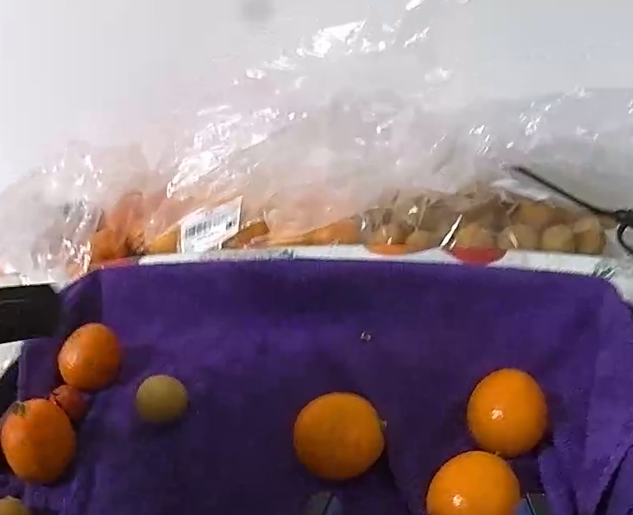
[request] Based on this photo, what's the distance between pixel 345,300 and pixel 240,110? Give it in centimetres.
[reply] 20.5 centimeters
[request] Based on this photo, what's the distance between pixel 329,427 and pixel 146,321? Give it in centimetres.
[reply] 17.6 centimeters
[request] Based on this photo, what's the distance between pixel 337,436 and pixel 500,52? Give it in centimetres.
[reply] 26.0 centimeters
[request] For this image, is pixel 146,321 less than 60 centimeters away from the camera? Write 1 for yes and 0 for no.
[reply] 1
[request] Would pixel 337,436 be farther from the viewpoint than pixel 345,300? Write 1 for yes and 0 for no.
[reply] 0
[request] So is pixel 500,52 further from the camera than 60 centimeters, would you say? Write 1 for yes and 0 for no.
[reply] 0
